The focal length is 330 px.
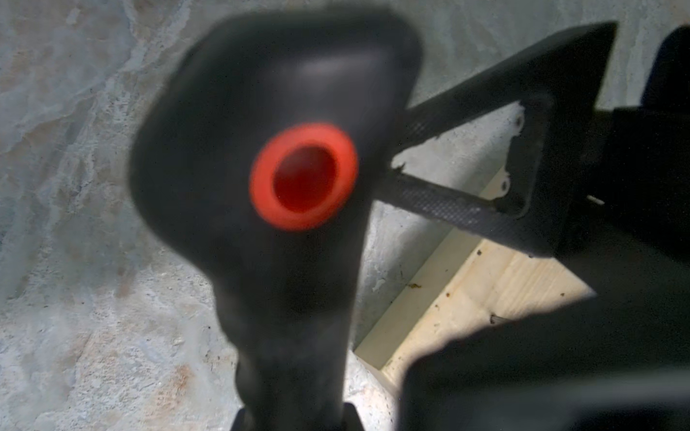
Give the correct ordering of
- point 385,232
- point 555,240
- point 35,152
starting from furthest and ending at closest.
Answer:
point 385,232, point 35,152, point 555,240

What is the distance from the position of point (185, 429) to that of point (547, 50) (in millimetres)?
231

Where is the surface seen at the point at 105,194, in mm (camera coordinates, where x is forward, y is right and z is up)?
(169, -137, 11)

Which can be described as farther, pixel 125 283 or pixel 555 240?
pixel 125 283

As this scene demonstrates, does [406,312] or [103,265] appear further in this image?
[406,312]

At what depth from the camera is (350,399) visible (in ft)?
0.700

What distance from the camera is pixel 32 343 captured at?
14.9 centimetres

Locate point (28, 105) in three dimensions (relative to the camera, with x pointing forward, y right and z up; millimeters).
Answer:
(159, -175, 58)

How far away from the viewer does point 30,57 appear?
0.162 meters

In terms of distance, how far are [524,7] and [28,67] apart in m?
0.353

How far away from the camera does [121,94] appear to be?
0.177 meters

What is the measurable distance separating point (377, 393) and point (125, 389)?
157 mm

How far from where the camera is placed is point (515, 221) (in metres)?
0.130

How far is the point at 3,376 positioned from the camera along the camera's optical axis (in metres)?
0.143

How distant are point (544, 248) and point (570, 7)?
0.895ft

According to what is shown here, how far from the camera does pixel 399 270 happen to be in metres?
0.235

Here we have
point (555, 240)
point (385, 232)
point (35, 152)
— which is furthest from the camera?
point (385, 232)

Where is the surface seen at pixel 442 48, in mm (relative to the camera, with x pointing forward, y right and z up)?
(263, 70, 116)

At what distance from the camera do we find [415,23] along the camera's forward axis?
0.841 feet

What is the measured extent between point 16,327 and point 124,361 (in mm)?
58

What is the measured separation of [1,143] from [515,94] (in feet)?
0.790

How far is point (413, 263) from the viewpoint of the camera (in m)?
0.239

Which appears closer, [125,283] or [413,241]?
[125,283]
